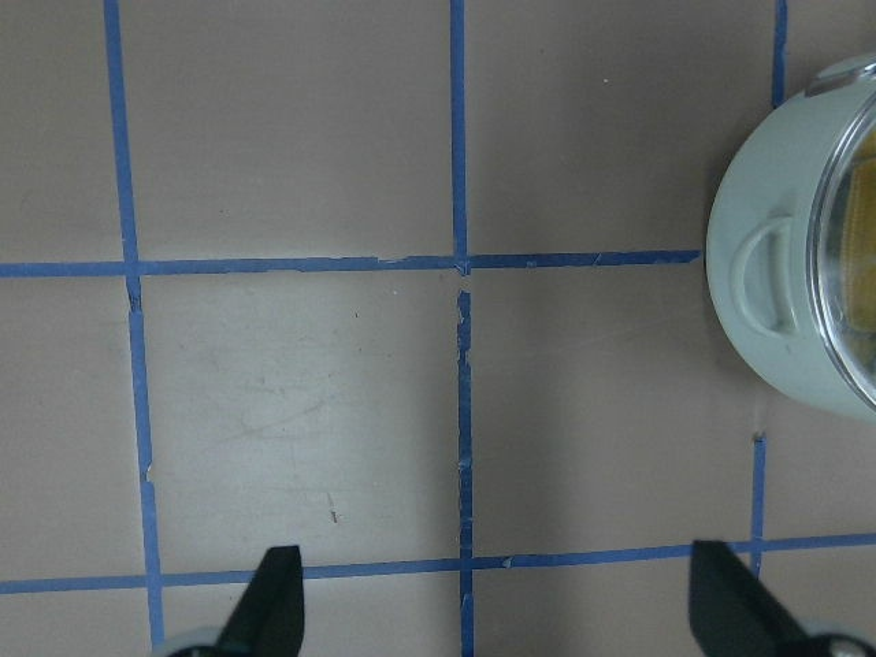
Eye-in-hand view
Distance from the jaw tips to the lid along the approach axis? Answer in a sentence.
The forward distance from the fingertips along the tool axis to the lid is 21.4cm.
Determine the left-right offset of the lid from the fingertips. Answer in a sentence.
In the left-right direction, the lid is displaced from the claw by 21.5cm to the right.
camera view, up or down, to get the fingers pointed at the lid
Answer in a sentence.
For pointing at the lid, the required shift in the wrist image is up.
